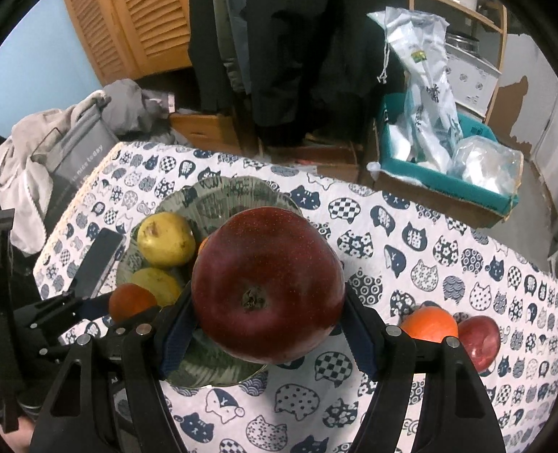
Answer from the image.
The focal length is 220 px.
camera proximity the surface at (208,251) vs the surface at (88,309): surface at (208,251)
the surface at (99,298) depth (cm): 13.7
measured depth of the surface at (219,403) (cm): 17.5
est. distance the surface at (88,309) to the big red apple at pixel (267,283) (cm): 16.9
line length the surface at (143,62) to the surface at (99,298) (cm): 84.2
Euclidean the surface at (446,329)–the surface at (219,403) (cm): 23.6
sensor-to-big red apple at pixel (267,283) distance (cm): 7.3
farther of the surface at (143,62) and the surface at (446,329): surface at (143,62)
